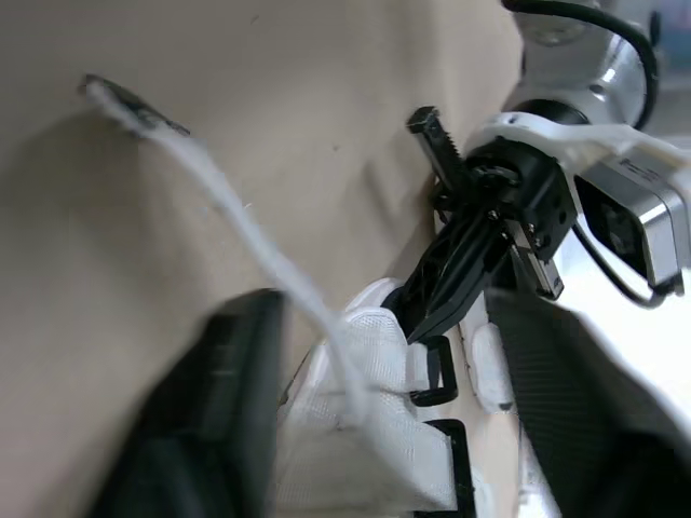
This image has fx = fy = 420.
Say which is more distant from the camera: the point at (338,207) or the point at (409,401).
point at (338,207)
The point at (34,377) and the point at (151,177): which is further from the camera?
point at (151,177)
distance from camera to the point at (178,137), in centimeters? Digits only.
11.4
